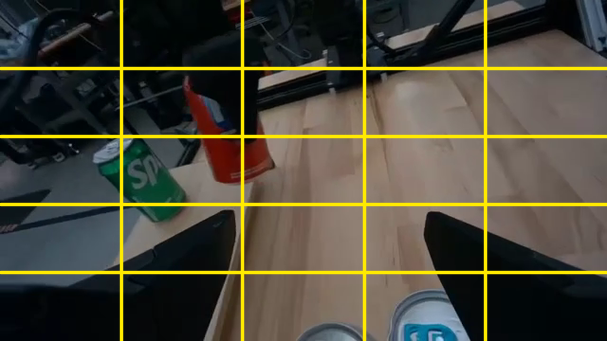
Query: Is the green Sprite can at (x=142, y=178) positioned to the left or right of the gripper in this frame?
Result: Left
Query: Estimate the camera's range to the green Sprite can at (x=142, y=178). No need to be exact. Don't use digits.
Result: Thirty-nine centimetres
